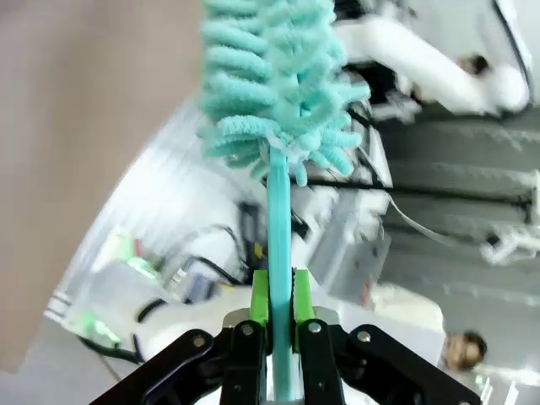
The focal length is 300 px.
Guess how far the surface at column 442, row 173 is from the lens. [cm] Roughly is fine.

I'd say 318cm.

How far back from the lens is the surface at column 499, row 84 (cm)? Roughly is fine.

58cm.

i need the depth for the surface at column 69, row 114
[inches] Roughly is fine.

Somewhere near 14in.

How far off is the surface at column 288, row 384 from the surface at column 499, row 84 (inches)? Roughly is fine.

Approximately 33in.

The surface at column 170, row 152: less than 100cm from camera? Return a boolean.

true

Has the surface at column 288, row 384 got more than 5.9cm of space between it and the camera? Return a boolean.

true

